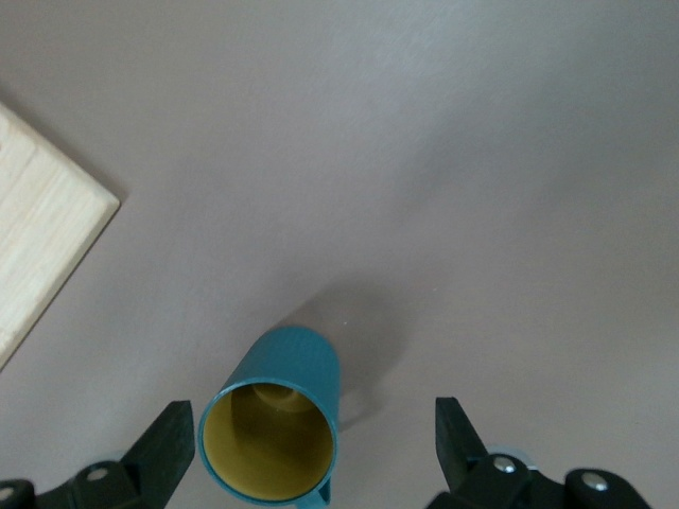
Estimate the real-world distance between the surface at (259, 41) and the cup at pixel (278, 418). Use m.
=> roughly 0.264 metres
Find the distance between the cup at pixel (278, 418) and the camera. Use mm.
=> roughly 297 millimetres
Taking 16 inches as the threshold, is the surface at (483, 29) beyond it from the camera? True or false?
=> false
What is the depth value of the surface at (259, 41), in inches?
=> roughly 10.8 inches
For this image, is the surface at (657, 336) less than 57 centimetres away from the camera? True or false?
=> true
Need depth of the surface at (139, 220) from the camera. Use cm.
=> roughly 29.9 centimetres
